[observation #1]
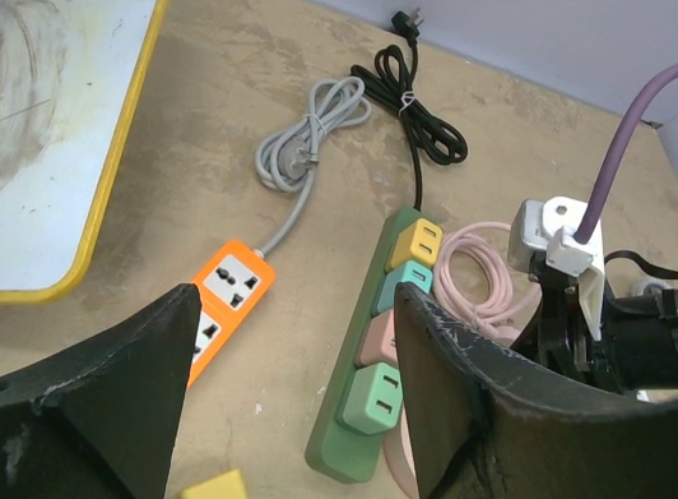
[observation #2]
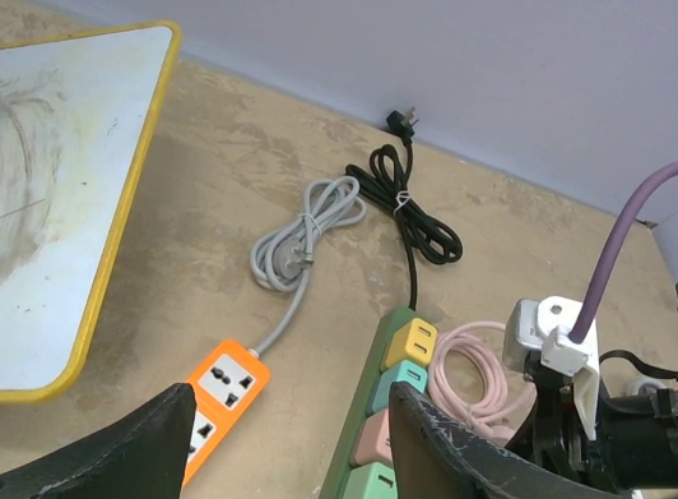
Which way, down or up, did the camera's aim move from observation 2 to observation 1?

down

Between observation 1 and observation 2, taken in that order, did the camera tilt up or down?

up

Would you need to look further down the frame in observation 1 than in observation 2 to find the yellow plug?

no

